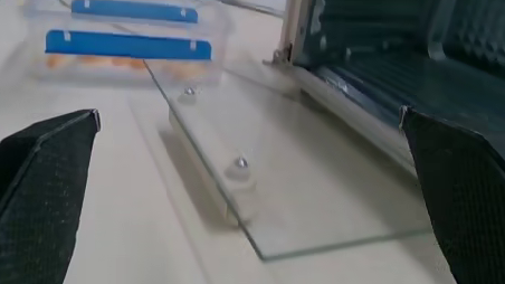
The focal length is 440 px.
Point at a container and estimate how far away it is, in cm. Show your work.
Pixel: (95, 36)
Edge pixels: (28, 32), (225, 42)
Apparent size = sqrt((225 - 28)**2 + (42 - 32)**2) = 197 px
Physical size ~ 18.5 cm
Distance from the camera = focal length * physical size / apparent size = 440 * 18.5 / 197 = 41.3 cm
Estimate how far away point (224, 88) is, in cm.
46.0
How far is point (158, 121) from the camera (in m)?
0.382
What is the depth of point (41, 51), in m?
0.409
